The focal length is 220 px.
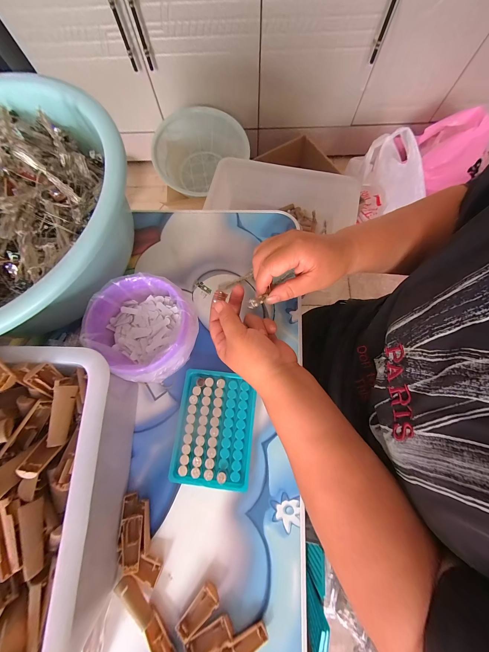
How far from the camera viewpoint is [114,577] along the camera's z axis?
250 millimetres

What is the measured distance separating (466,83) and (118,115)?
52.41 inches

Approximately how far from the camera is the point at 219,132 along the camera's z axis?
0.814 m

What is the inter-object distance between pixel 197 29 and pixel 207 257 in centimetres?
82.5

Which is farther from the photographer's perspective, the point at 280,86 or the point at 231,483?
the point at 280,86

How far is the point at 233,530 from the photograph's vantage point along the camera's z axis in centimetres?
25.9

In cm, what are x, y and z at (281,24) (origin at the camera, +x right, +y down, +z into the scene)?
(10.8, -88.1, 64.9)

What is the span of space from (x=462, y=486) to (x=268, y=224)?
1.182 ft

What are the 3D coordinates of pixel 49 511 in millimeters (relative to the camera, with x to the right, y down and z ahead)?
(-166, 158, 189)

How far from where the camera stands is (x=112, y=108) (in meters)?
0.873

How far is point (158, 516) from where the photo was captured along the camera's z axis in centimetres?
26.6

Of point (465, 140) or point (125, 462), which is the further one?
point (465, 140)

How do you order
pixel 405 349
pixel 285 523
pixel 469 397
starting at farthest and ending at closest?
pixel 285 523, pixel 405 349, pixel 469 397

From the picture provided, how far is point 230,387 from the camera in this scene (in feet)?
0.956

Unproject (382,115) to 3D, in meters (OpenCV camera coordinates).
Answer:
(0.557, -0.851, 0.899)

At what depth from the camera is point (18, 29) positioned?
656 millimetres

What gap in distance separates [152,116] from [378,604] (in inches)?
53.48

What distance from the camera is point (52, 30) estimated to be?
655 mm

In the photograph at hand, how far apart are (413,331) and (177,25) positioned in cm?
104.6

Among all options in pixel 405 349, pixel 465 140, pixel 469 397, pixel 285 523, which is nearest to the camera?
pixel 469 397

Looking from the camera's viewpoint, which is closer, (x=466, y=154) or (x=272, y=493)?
(x=272, y=493)

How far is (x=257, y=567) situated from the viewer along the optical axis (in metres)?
0.249

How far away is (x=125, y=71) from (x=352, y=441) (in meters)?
1.201
